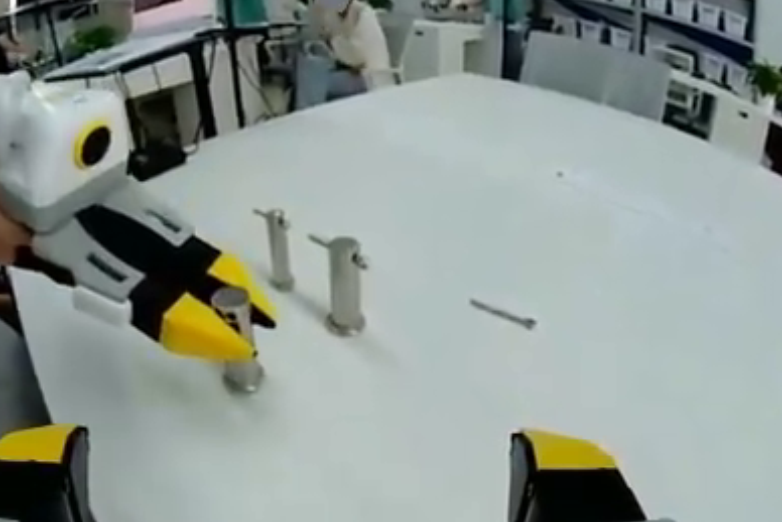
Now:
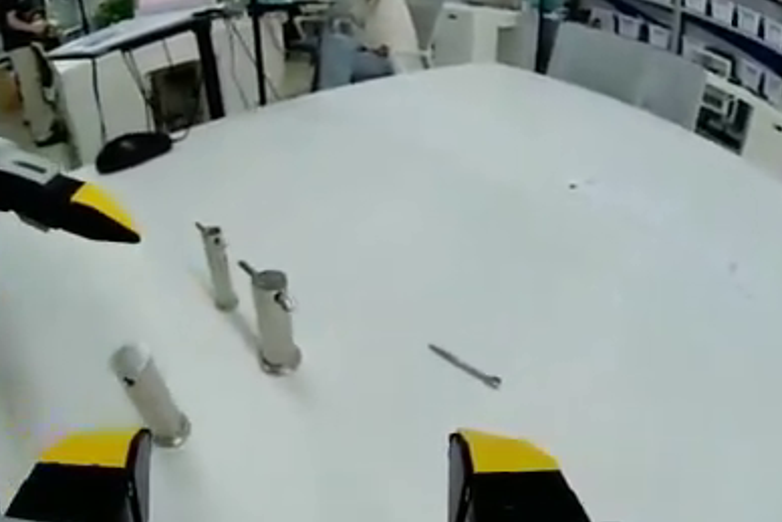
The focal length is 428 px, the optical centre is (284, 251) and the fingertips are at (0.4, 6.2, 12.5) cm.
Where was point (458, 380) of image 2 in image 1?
[498, 327]
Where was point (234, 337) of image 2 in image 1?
[297, 308]
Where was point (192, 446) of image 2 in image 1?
[266, 395]
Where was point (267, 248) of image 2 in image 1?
[324, 231]
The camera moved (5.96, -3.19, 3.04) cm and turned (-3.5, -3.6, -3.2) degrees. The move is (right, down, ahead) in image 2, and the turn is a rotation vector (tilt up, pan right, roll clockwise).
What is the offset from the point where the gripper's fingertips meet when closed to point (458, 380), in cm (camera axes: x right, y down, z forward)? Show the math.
In image 1: (498, 327)
Lens distortion: too large to triangulate
Depth ≈ 22.9 cm
Right of the camera ≈ 10.2 cm
Down from the camera ≈ 7.6 cm
From the fingertips = (right, down, depth) − fingertips = (10.2, 7.6, 22.9) − (0.4, 6.2, 12.5) = (9.8, 1.4, 10.4) cm
Between the fingers? no
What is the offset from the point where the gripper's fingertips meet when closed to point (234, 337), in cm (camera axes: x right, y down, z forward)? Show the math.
In image 1: (297, 308)
Lens distortion: small
Corrected for the turn = (297, 308) rotated by (3.5, 3.6, 3.2) degrees = (321, 283)
Disparity in x = 321 − 234 = 87 px
Pixels from centre = 321 − 284 = 37 px
Depth = (focal length × move right − pixels from centre × move ahead) ÷ disparity = (428 × 5.96 − 37 × 3.04) ÷ 87 = (2550.88 − 112.48) ÷ 87 = 2438.4 ÷ 87 = 28.0 cm
Right of the camera ≈ -3.3 cm
Down from the camera ≈ 5.8 cm
From the fingertips = (right, down, depth) − fingertips = (-3.3, 5.8, 28.0) − (0.4, 6.2, 12.5) = (-3.7, -0.4, 15.5) cm
Between the fingers? no
